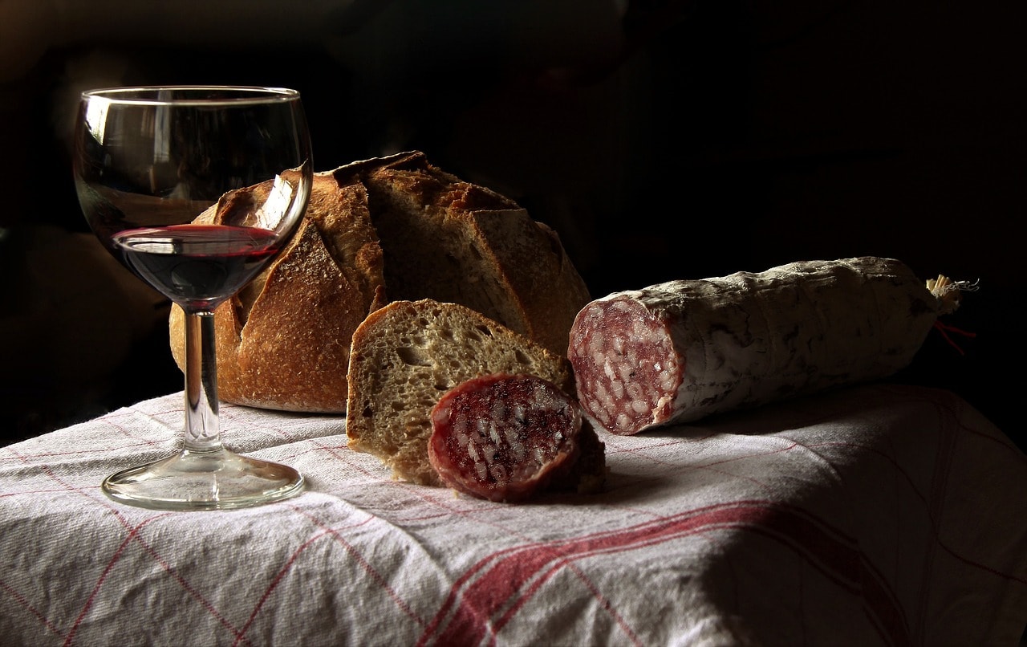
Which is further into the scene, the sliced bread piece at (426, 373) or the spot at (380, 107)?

the spot at (380, 107)

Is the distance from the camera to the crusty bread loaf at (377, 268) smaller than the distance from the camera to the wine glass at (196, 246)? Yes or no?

no

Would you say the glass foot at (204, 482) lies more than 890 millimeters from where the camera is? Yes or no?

no

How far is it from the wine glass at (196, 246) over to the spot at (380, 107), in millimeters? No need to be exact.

381 millimeters

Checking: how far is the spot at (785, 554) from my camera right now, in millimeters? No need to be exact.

508 millimeters

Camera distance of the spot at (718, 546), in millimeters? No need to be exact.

491 millimeters

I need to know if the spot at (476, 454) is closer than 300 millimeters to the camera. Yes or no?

no

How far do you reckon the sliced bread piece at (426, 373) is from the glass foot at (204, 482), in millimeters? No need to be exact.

89 millimeters

